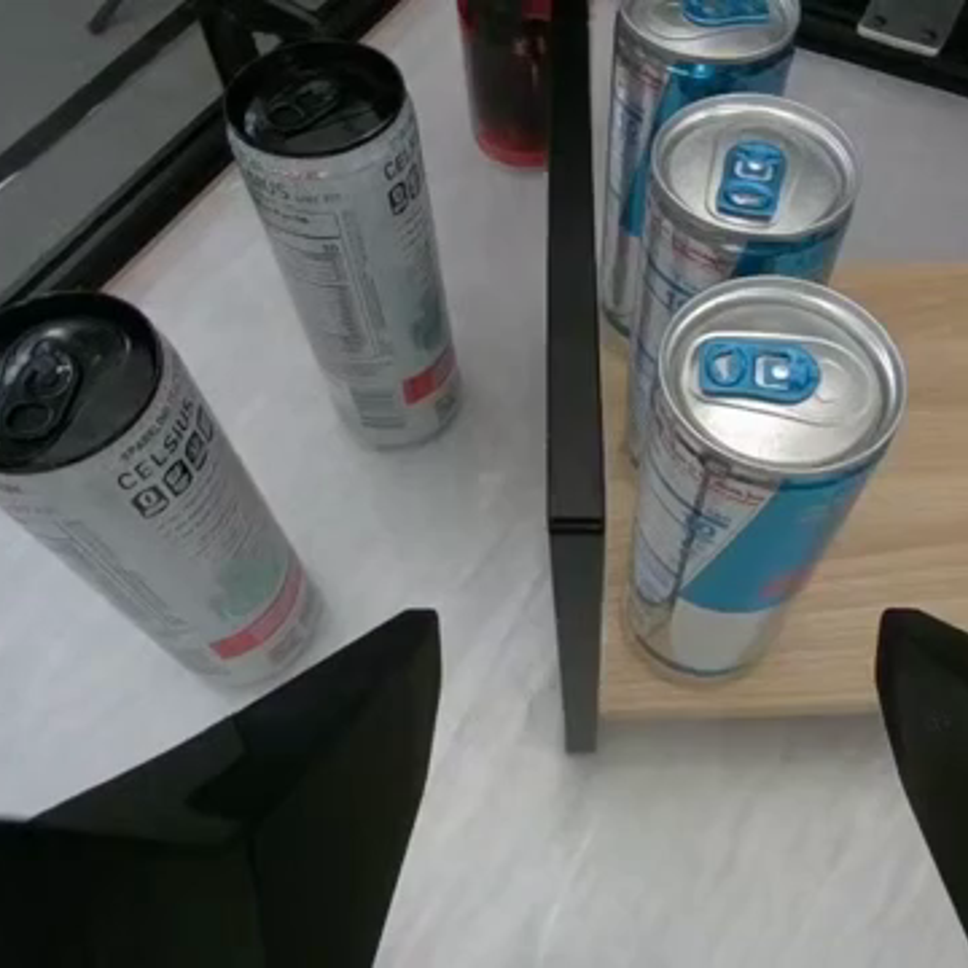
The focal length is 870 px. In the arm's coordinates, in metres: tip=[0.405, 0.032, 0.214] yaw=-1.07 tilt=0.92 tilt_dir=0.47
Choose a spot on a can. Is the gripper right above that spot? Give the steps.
Can: pixel (76, 431)
Where the gripper would land: (584, 898)
Offset right in the image ≈ -0.123 m
Offset up in the image ≈ 0.077 m
Image right, in the arm's axes = (cos(yaw), sin(yaw)) = (cos(-1.07), sin(-1.07)) = (0.480, -0.877)
Image up, in the arm's axes = (-sin(yaw), cos(yaw)) = (0.877, 0.480)
Move = offset right × image right + offset up × image up = -0.123 × (0.480, -0.877) + 0.077 × (0.877, 0.480) = (0.008, 0.145) m
Target = tip + move = (0.405, 0.032) + (0.008, 0.145) = (0.413, 0.177) m
Distance to move = √(0.008² + 0.145²) = 0.145 m
Lined up (within 0.02 m)? 0.145 ≥ 0.02, so no
